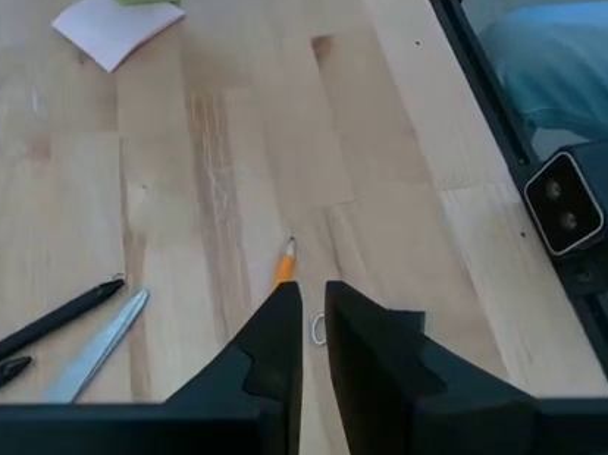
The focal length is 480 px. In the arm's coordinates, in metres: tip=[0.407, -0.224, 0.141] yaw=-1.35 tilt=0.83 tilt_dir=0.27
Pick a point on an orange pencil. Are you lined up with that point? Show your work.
Orange pencil: pixel (287, 261)
Where the gripper would land if lowered vertically: (299, 384)
Gap right in the picture ≈ -0.005 m
Gap up in the picture ≈ 0.065 m
Picture right, in the arm's axes = (cos(yaw), sin(yaw)) = (cos(-1.35), sin(-1.35)) = (0.219, -0.976)
Picture up, in the arm's axes = (-sin(yaw), cos(yaw)) = (0.976, 0.219)
Move = gap right × picture right + gap up × picture up = -0.005 × (0.219, -0.976) + 0.065 × (0.976, 0.219) = (0.062, 0.019) m
New position = tip + move = (0.407, -0.224) + (0.062, 0.019) = (0.469, -0.205) m
Distance to move = √(0.062² + 0.019²) = 0.065 m
Lined up (within 0.02 m)? 0.065 ≥ 0.02, so no
